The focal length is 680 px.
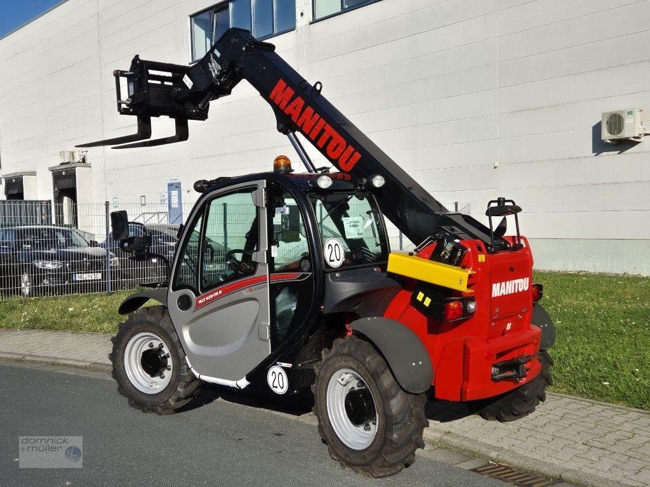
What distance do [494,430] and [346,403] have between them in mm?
1414

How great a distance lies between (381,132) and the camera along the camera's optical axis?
20.1 metres

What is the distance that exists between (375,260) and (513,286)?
1134mm

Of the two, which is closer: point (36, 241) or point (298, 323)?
point (298, 323)

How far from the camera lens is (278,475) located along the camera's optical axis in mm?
4637

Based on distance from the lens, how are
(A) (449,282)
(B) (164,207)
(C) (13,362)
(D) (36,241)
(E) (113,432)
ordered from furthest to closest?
(B) (164,207), (D) (36,241), (C) (13,362), (E) (113,432), (A) (449,282)

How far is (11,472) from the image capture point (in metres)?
4.74

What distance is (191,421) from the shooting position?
5.95 m

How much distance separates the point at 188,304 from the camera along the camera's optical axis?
5.79m

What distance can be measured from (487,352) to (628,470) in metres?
1.23

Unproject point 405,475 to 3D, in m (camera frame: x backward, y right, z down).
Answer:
(-4.62, 0.55, 1.58)

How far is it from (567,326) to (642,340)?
117 cm

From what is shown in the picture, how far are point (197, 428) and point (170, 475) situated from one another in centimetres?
107

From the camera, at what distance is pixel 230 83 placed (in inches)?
276

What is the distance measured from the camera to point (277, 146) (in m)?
22.9

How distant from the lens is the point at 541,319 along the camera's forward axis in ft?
17.8

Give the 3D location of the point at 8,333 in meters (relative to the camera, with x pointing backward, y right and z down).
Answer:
(-10.91, -5.09, 1.45)

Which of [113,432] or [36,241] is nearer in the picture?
[113,432]

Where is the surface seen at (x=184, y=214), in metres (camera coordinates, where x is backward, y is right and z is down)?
(-25.52, -5.29, -1.09)

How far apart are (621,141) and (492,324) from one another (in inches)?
485

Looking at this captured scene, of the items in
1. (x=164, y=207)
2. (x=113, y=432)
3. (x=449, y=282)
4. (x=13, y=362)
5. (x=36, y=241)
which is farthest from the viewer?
(x=164, y=207)

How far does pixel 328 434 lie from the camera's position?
474cm
